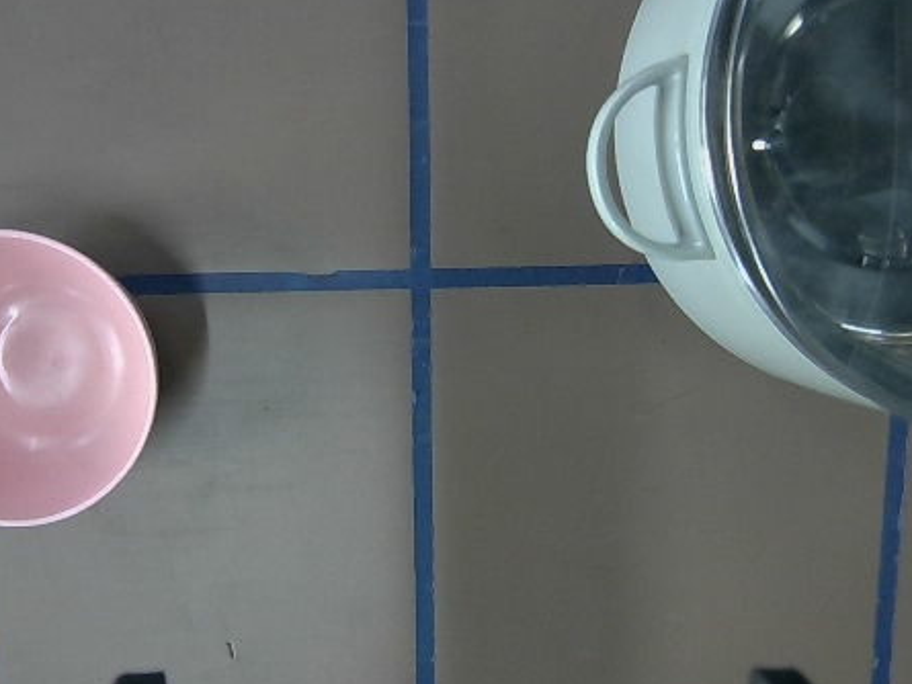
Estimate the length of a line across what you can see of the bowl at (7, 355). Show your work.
Actual size ≈ 13.4 cm
Opposite edges: (7, 230), (7, 525)
Size in pixels = 525 - 230 = 295 px
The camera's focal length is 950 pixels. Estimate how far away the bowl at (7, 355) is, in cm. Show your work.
Distance = focal length × actual size / size in pixels = 950 × 13.4 / 295 = 43.2 cm
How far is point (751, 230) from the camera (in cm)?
33.7
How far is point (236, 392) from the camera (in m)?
0.48
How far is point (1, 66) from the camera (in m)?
0.46
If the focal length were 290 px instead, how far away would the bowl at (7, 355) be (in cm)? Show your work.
Distance = focal length × actual size / size in pixels = 290 × 13.4 / 295 = 13.2 cm
